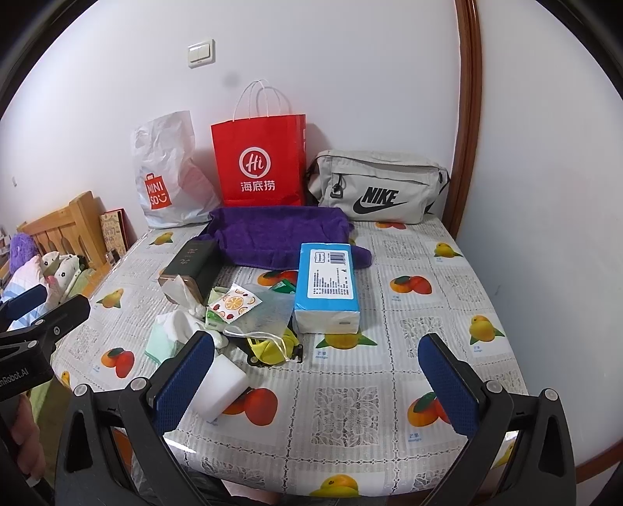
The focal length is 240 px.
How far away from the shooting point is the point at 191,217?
1.953 ft

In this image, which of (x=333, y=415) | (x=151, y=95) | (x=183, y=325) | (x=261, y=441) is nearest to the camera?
(x=261, y=441)

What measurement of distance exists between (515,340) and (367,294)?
41.3 centimetres

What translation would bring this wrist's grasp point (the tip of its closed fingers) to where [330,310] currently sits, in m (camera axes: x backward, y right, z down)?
(-0.183, 0.017, 0.024)

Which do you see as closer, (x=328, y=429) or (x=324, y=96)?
(x=328, y=429)

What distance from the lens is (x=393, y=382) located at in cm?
27.6

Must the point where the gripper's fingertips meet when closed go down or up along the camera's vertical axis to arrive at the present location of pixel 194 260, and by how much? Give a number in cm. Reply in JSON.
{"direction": "up", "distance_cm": 4.3}

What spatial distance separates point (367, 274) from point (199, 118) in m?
0.672

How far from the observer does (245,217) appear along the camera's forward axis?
2.029ft

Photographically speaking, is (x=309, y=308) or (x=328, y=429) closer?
(x=328, y=429)

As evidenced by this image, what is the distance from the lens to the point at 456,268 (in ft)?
1.529

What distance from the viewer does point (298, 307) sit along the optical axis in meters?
0.317

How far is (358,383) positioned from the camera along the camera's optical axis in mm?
279

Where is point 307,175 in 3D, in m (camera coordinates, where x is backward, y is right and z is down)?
(-0.652, -0.025, -0.254)

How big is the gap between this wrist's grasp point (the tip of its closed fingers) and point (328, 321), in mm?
202

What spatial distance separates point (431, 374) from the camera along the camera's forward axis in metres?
0.089

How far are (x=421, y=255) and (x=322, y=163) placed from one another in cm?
33.2

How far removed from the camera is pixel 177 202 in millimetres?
549

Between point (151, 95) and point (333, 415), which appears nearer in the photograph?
point (333, 415)

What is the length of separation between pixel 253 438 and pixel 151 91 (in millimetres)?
956

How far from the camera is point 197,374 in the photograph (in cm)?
8.5

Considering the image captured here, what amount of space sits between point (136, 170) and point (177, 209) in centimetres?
18.3

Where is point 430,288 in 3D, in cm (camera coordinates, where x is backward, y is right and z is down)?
(-41.8, 21.6, 4.6)

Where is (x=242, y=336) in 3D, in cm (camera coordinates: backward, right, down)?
(-28.5, -9.4, 9.2)

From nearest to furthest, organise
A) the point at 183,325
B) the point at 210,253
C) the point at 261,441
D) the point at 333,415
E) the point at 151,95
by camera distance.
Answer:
the point at 261,441, the point at 333,415, the point at 183,325, the point at 210,253, the point at 151,95

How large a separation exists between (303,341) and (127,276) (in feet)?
1.500

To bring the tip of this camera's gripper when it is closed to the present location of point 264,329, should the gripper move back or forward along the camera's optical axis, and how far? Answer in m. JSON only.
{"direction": "forward", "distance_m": 0.165}
